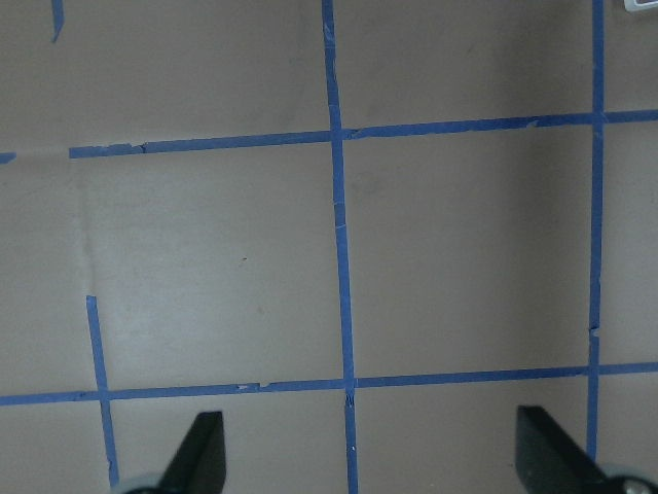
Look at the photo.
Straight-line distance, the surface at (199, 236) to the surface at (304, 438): 22.6 cm.
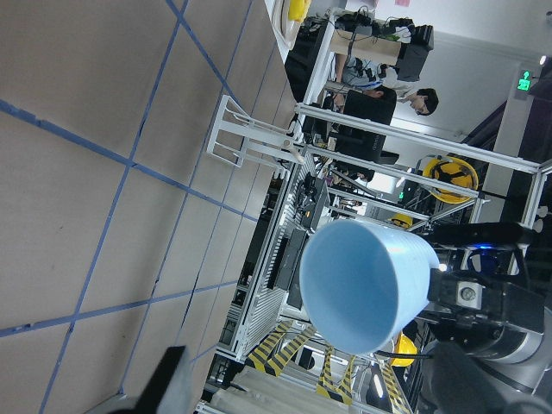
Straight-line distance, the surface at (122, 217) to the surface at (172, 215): 17.4 cm.
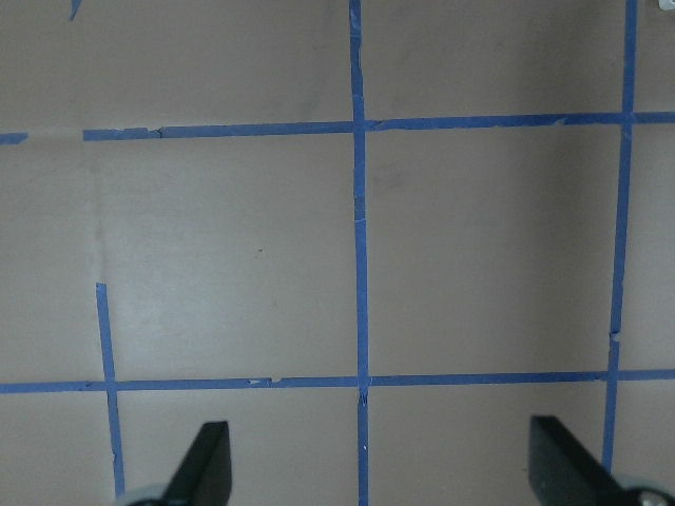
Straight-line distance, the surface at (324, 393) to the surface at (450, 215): 20.8 cm.
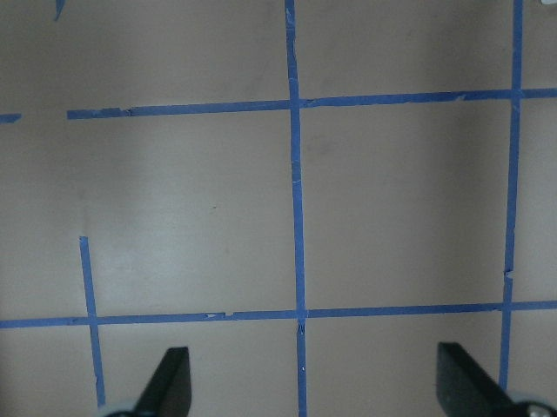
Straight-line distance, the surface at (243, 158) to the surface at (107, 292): 22.3 cm.
